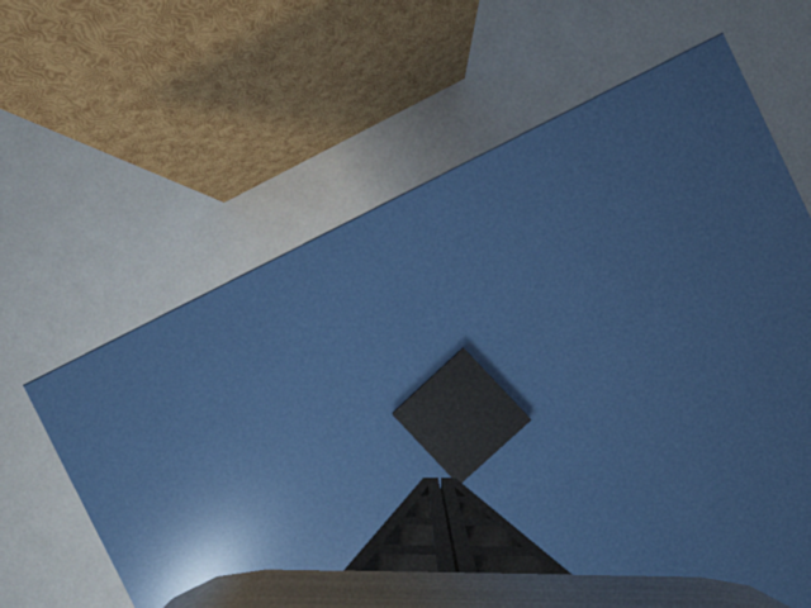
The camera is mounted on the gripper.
(1) Determine how far the end effector tips are from the tile. No need to be exact. Spell it out.
Solution: Twenty-two centimetres.
(2) Lateral offset, tool tip to the spot at pixel <638, 519>? No need to be exact. Spell it out.
Solution: Right seventeen centimetres.
(3) What is the full left/right, up/down, forward/back move of the jaws toward the spot at pixel <534, 346>? No need to be exact. Spell it out.
Solution: Right nine centimetres, up two centimetres and forward twenty-two centimetres.
(4) What is the distance between the camera and the spot at pixel <418, 455>? No need to be exact. Spell it out.
Solution: Thirty-seven centimetres.
(5) What's the distance to the spot at pixel <638, 519> from the camera position? No need to be exact. Spell it out.
Solution: Thirty-six centimetres.
